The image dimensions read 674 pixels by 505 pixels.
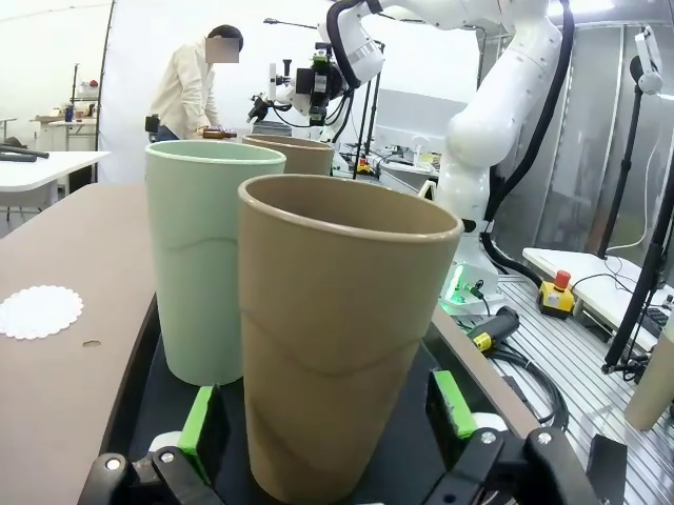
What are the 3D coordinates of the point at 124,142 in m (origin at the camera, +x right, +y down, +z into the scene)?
(-1.661, -0.940, 2.662)

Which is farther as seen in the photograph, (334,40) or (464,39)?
(464,39)

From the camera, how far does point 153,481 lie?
0.083m

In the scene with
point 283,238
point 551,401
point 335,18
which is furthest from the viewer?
point 335,18

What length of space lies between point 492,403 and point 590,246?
2.907 metres

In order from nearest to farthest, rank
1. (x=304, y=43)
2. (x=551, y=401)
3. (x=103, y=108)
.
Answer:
(x=551, y=401) < (x=103, y=108) < (x=304, y=43)

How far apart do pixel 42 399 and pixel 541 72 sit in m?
0.817

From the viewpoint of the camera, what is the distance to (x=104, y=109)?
2.518m

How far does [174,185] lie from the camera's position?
17.7 centimetres

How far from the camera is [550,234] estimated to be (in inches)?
112.13

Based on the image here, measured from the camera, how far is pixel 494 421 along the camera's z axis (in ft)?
0.343

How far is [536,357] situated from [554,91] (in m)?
0.476

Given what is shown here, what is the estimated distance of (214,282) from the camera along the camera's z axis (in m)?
0.197

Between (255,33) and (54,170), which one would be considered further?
(255,33)

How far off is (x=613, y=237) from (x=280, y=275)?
9.569ft

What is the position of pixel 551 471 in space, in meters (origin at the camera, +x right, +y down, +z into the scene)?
(0.057, 0.055, 0.076)

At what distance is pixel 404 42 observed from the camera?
299.2cm

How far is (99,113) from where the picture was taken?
98.96 inches

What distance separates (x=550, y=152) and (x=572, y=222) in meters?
0.652

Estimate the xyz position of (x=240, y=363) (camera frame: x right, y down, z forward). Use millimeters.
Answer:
(-60, 68, 241)

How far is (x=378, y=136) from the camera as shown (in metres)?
2.189

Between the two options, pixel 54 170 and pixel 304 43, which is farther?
pixel 304 43

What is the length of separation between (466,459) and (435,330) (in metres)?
0.262
